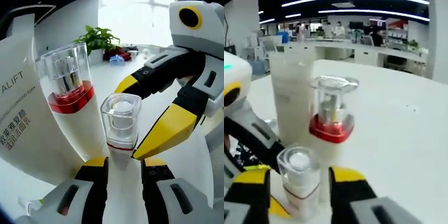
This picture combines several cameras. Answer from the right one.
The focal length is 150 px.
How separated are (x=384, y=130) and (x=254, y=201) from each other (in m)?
0.33

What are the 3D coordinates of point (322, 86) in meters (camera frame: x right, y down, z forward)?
(-0.011, -0.022, 0.121)

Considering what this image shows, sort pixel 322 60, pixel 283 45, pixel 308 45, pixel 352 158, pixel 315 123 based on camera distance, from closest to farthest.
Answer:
pixel 315 123 → pixel 352 158 → pixel 322 60 → pixel 308 45 → pixel 283 45

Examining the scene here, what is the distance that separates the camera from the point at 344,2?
14.589 ft

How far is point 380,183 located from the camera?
214 millimetres

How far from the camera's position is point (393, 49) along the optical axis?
306.3cm

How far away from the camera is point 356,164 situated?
0.25m

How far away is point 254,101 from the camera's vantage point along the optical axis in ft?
1.41

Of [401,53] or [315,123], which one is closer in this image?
[315,123]

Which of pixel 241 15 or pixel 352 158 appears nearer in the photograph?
pixel 352 158

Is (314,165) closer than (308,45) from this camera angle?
Yes

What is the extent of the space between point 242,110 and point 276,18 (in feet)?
19.16

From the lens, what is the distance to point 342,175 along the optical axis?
91 millimetres

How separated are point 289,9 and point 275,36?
2305 millimetres

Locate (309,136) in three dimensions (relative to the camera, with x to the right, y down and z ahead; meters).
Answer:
(-0.025, 0.024, 0.136)

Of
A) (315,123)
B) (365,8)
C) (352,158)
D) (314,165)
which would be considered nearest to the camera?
(314,165)

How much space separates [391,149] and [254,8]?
18.062ft

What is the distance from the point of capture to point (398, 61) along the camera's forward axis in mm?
2836

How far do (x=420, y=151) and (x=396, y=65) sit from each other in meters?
3.04

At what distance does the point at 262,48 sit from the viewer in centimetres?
306.6

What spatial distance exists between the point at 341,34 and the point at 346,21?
774mm

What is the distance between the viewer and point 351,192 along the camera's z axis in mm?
73

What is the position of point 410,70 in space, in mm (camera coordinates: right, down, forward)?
(1773, -889, 2932)
